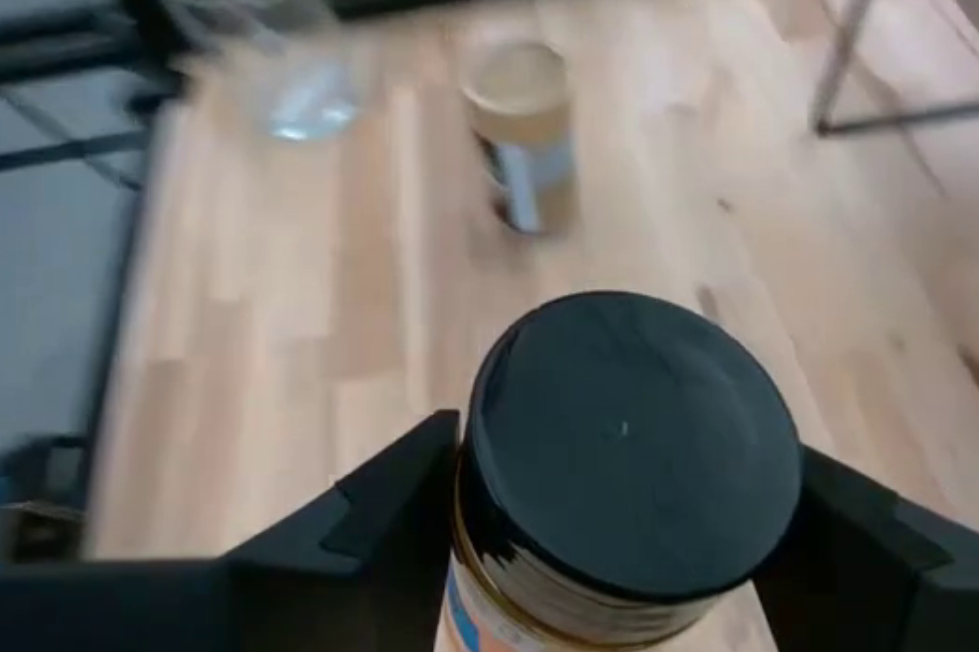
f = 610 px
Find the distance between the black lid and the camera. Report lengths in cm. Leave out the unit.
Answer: 7.5
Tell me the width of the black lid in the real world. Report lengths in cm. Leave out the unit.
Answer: 4.2
